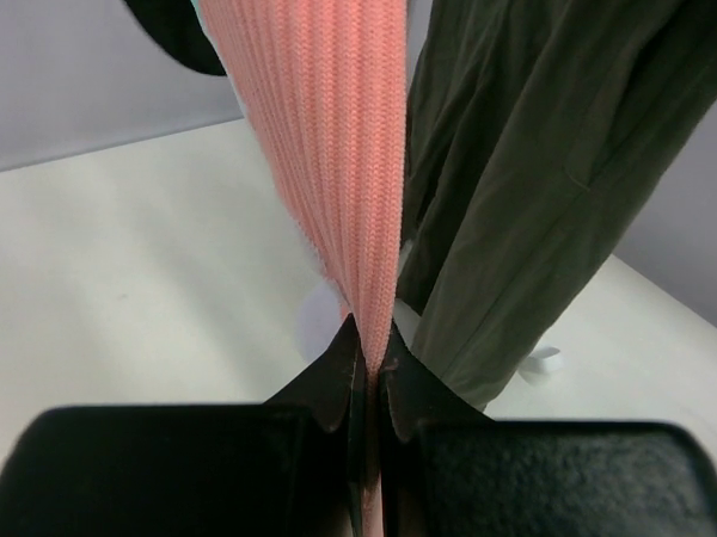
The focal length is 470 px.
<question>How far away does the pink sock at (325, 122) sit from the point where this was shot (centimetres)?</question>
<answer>10.0 centimeters</answer>
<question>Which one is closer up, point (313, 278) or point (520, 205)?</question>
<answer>point (520, 205)</answer>
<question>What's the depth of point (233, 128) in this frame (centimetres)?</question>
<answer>66.6 centimeters</answer>
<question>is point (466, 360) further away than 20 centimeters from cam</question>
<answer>yep</answer>
